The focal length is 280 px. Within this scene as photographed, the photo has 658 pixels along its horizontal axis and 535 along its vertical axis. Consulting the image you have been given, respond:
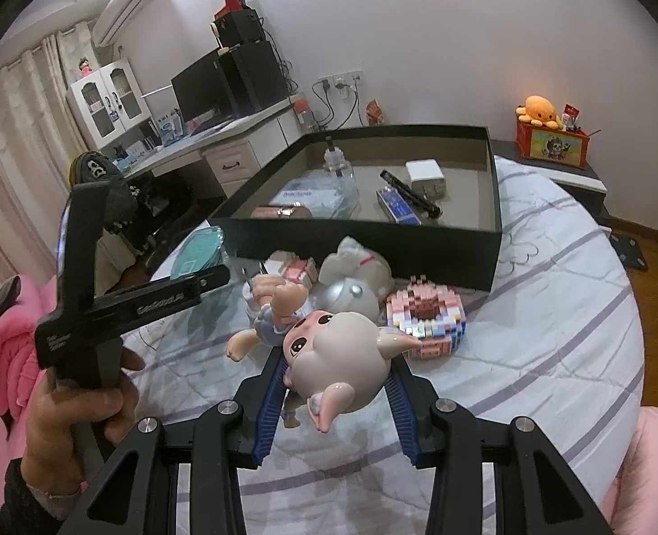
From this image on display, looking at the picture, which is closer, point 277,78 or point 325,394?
point 325,394

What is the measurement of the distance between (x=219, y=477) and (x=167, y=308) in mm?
130

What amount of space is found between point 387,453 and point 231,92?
1.448m

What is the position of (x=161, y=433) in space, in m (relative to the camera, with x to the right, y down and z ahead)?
(-0.049, 0.047, 0.059)

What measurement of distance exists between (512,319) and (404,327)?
82 millimetres

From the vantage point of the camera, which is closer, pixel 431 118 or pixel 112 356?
pixel 112 356

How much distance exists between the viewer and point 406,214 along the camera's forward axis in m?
0.250

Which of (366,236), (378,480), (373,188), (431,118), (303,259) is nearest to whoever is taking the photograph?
(378,480)

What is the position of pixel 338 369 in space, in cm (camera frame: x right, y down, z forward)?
(0.3, 3.2, 8.5)

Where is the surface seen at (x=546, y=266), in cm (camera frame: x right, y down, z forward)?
(18.1, -0.4, 18.0)

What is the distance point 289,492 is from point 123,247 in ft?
8.351

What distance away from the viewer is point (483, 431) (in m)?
0.063

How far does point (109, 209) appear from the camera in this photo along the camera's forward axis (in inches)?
48.32

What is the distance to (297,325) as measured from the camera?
0.105 m

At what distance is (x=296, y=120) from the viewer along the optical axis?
1322 millimetres

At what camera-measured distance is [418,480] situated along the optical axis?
0.109 m

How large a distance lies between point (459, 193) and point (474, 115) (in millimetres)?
1148

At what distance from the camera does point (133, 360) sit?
0.541 feet

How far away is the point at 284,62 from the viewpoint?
47.42 inches

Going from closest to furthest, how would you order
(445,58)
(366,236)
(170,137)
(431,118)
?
(366,236) → (445,58) → (431,118) → (170,137)

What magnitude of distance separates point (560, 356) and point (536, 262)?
3.50 inches

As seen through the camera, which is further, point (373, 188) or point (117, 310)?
point (373, 188)

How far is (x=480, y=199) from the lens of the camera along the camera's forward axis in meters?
0.267
